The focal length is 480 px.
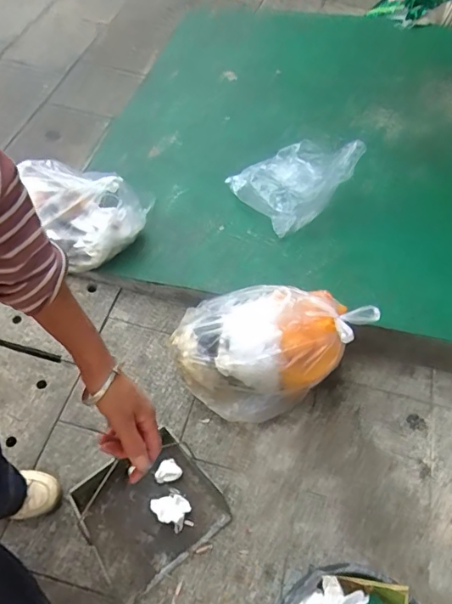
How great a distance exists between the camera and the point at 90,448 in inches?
44.74

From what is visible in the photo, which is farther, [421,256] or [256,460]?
[421,256]

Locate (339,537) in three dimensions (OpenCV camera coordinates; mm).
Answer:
(241, 496, 1044)

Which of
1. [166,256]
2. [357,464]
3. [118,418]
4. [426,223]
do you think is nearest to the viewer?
[118,418]

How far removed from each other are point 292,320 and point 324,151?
579 millimetres

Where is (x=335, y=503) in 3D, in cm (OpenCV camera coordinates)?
(24.2, 44.2, 108.5)

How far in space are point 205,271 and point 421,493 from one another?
766 mm

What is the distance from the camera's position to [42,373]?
120.8 centimetres

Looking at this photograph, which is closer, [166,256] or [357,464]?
[357,464]

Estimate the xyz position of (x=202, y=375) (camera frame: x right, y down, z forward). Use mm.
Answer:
(-53, 163, 1101)

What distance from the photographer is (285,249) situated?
127.6 centimetres

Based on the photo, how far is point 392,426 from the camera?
3.822 feet

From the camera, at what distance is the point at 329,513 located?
1.071 m

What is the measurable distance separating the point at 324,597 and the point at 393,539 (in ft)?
1.157

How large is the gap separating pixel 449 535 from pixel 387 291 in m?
0.549

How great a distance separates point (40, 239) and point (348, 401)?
36.84 inches

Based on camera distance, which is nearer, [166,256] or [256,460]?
[256,460]

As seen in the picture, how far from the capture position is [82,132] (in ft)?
5.362

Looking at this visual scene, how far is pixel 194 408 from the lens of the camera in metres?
1.169

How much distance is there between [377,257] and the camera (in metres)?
1.240

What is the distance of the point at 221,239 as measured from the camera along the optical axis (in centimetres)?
134.5

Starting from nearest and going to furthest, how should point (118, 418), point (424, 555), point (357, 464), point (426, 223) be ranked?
1. point (118, 418)
2. point (424, 555)
3. point (357, 464)
4. point (426, 223)

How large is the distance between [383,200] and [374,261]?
0.676ft
